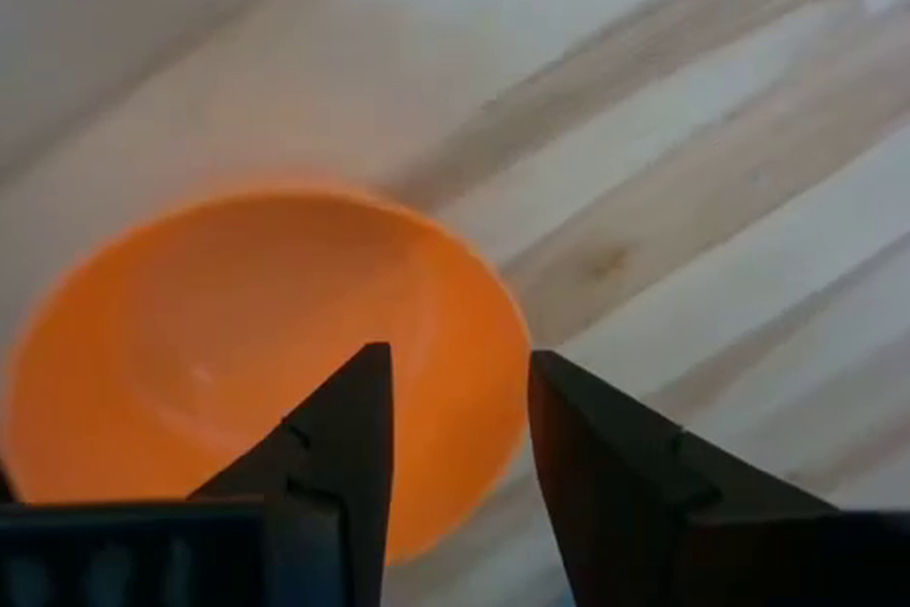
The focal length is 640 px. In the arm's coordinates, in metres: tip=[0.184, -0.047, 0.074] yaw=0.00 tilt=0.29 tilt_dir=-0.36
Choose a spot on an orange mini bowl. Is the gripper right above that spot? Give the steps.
Orange mini bowl: pixel (190, 336)
Where the gripper would land: (355, 186)
Offset right in the picture: about -0.054 m
Offset up in the picture: about -0.038 m
Picture right, in the arm's axes = (cos(yaw), sin(yaw)) = (cos(0.00), sin(0.00)) = (1.000, 0.000)
Picture up, in the arm's axes = (-sin(yaw), cos(yaw)) = (0.000, 1.000)
Move = offset right * picture right + offset up * picture up = -0.054 * (1.000, 0.000) + (-0.038) * (0.000, 1.000) = (-0.054, -0.038) m
Target = tip + move = (0.184, -0.047) + (-0.054, -0.038) = (0.130, -0.085) m
Distance to move = sqrt((-0.054)^2 + (-0.038)^2) = 0.066 m
Lined up (within 0.02 m)? 0.066 >= 0.02, so no
